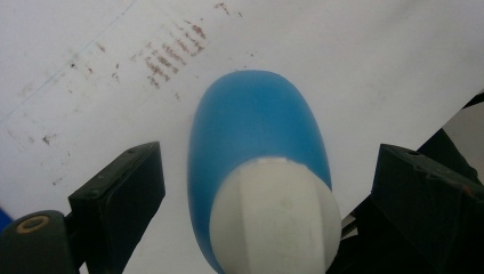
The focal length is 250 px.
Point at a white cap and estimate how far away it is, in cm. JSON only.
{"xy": [276, 219], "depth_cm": 5.3}
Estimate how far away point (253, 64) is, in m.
0.245
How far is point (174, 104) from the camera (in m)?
0.242
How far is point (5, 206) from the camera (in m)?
0.236
